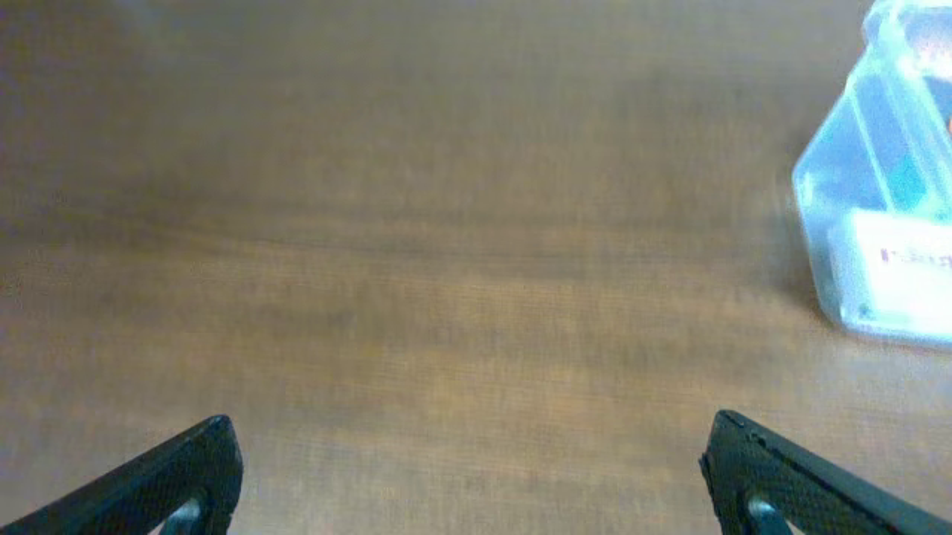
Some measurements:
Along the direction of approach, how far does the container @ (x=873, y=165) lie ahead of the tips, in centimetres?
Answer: About 15.8 centimetres
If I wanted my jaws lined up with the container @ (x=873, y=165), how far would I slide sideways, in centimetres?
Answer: 19.1 centimetres right
